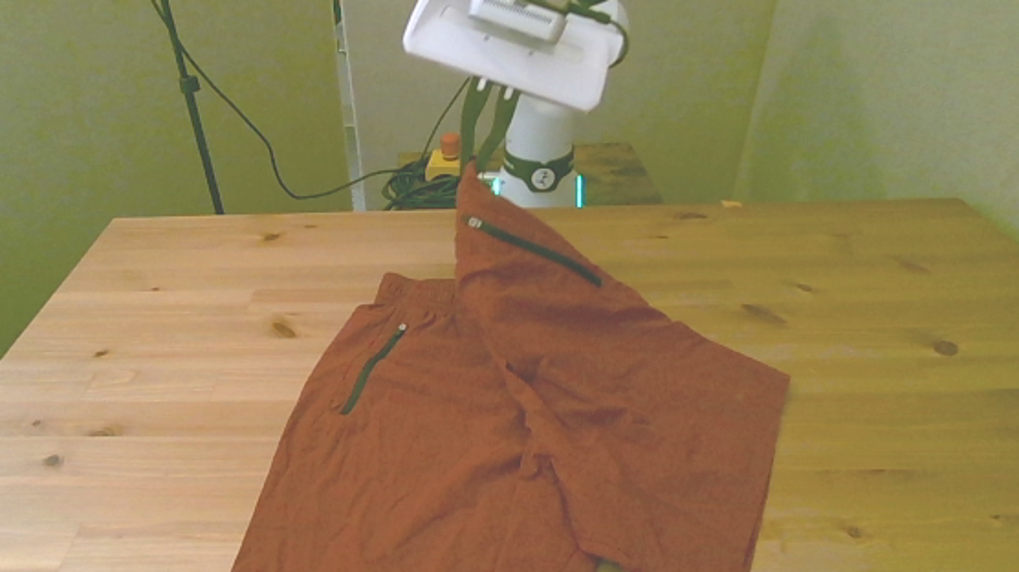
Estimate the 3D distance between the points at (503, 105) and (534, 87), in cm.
3.5
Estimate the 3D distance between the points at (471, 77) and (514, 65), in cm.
4.3
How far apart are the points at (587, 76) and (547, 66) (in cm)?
3.9
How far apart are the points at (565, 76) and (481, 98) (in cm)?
8.3
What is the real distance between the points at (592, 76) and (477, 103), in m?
0.113
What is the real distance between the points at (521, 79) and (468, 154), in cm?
8.8
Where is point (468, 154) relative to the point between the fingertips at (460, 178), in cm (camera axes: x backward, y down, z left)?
1.4, -2.2, -0.7
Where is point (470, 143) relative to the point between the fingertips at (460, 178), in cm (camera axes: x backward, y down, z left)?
1.6, -3.3, -0.8
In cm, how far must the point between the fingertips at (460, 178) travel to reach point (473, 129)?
5.1
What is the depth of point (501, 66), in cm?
69.3
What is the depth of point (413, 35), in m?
0.697
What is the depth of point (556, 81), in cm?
69.0
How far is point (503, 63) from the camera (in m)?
0.693
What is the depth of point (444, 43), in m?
0.696
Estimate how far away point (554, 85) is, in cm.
69.1
